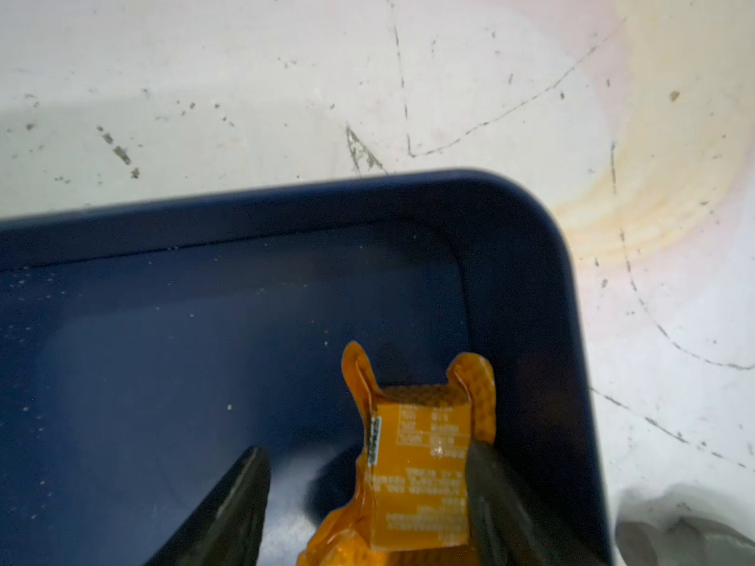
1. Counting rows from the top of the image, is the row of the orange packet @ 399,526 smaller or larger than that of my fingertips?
larger
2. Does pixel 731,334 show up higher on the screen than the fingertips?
yes
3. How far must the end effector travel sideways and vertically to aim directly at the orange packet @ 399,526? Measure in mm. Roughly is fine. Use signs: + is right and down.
(9, 12)
